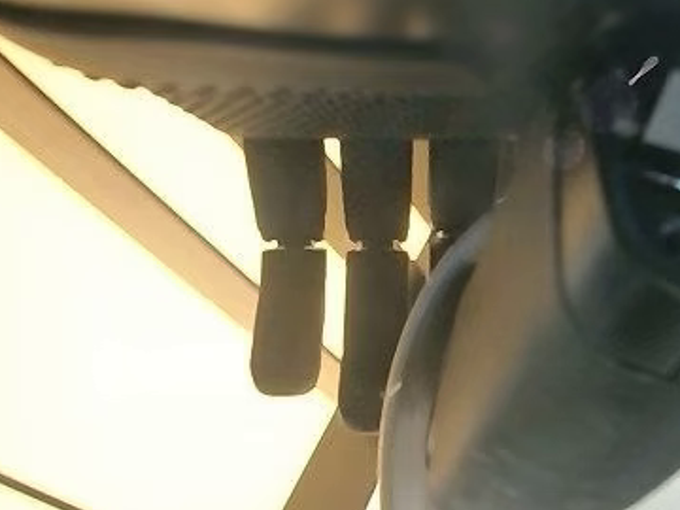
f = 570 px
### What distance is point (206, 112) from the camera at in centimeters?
8.0

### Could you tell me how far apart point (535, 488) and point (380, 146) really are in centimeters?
7.2

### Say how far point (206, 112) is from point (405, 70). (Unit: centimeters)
2.9

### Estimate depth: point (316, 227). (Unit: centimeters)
14.4

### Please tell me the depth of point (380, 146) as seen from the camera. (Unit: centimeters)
11.9

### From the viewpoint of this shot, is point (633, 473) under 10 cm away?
Yes.

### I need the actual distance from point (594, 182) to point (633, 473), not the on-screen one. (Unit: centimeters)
4.3

